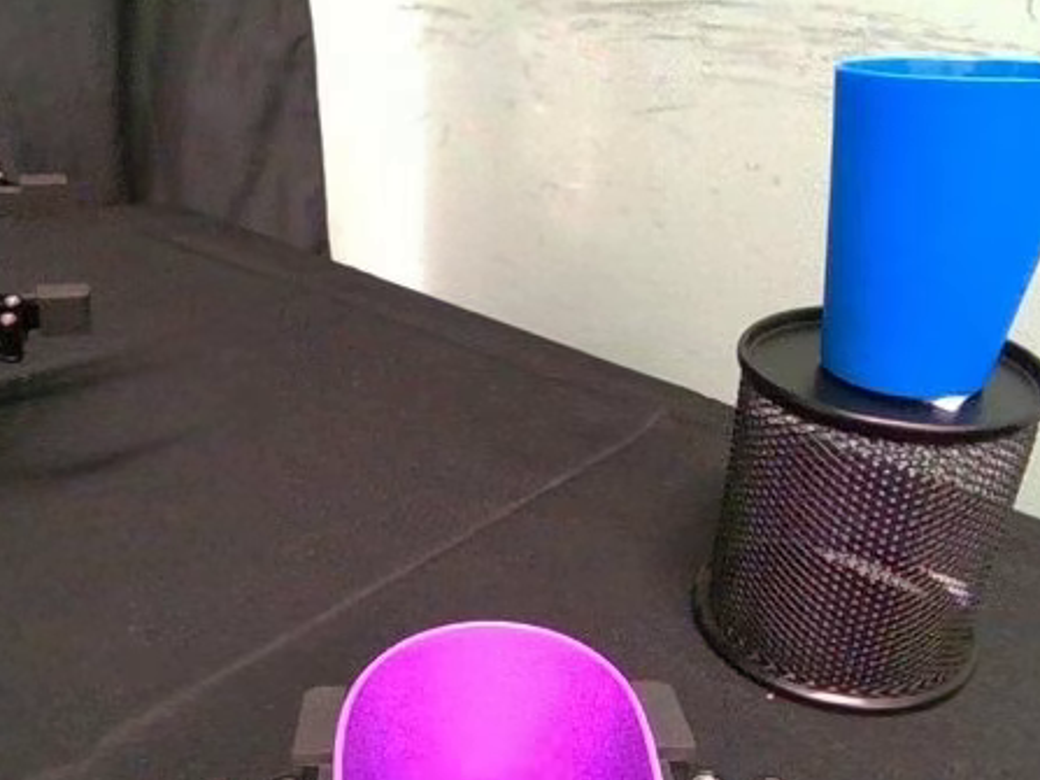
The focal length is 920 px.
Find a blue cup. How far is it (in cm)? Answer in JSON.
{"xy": [959, 154], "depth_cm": 21.1}
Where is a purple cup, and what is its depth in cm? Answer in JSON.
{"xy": [499, 771], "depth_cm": 16.9}
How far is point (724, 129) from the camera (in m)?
0.708
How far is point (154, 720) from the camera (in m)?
0.279
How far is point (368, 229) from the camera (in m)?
1.120
